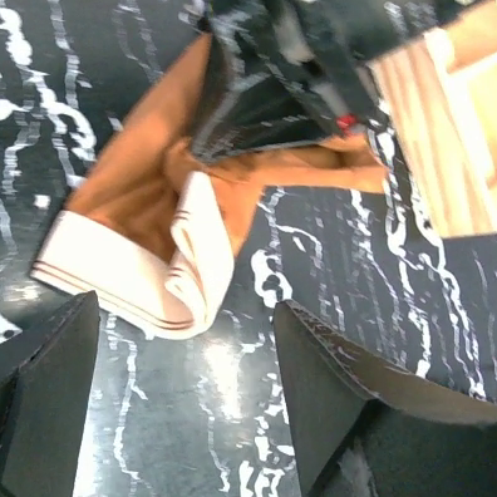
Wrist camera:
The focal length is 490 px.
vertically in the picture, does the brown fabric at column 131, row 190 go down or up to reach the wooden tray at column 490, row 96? up
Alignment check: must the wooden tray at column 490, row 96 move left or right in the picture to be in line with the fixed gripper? left
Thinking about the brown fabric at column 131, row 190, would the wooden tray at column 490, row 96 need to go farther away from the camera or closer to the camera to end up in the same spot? closer
